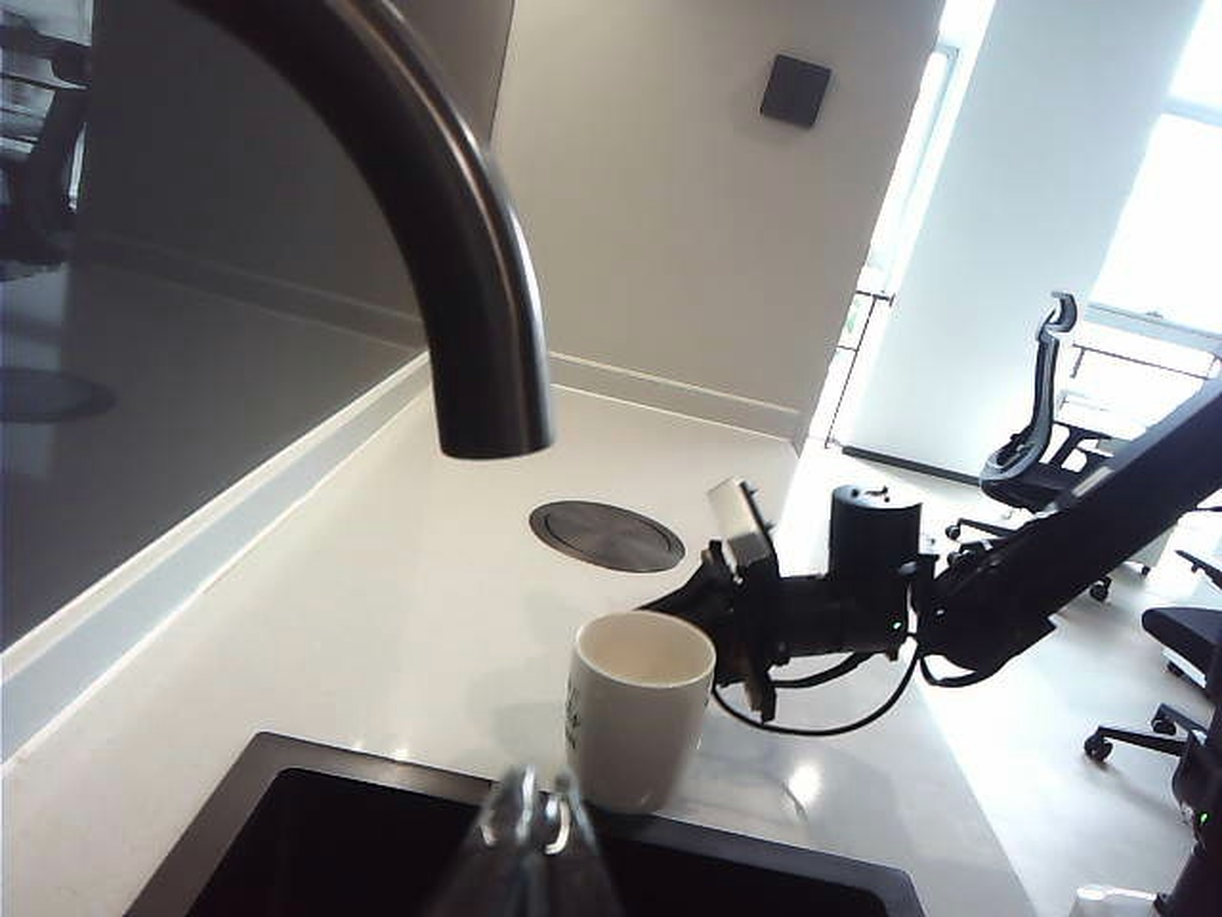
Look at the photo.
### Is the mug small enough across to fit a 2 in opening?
no

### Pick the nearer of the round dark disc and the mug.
the mug

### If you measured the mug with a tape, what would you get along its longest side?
4.7 in

